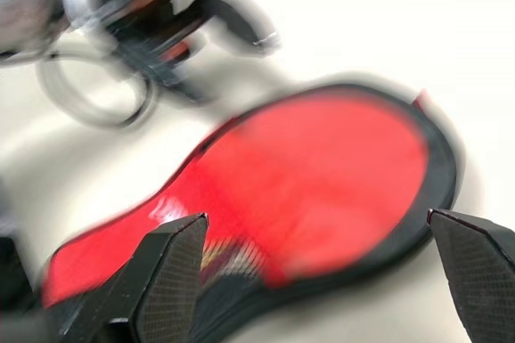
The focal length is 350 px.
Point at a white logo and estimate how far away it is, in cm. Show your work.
Pixel: (169, 208)
Endpoints: (149, 215), (182, 204)
Size in pixels = sqrt((182 - 149)**2 + (215 - 204)**2) = 35 px
Real size ~ 2.3 cm
Depth = focal length * real size / size in pixels = 350 * 2.3 / 35 = 23.0 cm
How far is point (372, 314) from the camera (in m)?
0.181
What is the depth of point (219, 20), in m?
0.252
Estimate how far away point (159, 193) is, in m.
0.235
